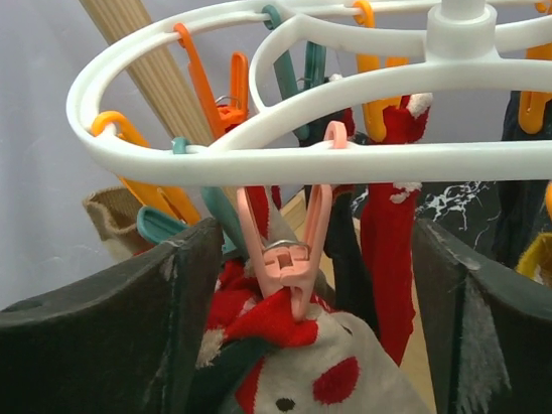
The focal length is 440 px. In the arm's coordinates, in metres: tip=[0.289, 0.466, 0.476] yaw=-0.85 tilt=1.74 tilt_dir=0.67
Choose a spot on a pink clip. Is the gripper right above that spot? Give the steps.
Pink clip: at (287, 260)
Where the gripper would land: (314, 228)
Gap right in the picture ≈ -0.017 m
Gap up in the picture ≈ 0.006 m (measured in the arm's xy plane; from this camera angle, the point appears below the landing spot)
Picture right, in the arm's axes = (cos(yaw), sin(yaw)) = (cos(-0.85), sin(-0.85)) = (0.660, -0.751)
Picture up, in the arm's axes = (-sin(yaw), cos(yaw)) = (0.751, 0.660)
Move = gap right × picture right + gap up × picture up = -0.017 × (0.660, -0.751) + 0.006 × (0.751, 0.660) = (-0.007, 0.017) m
New position = tip + move = (0.289, 0.466) + (-0.007, 0.017) = (0.282, 0.483) m
Length of the move = √((-0.007)² + 0.017²) = 0.018 m
Lined up (within 0.02 m)? 0.018 < 0.02, so yes
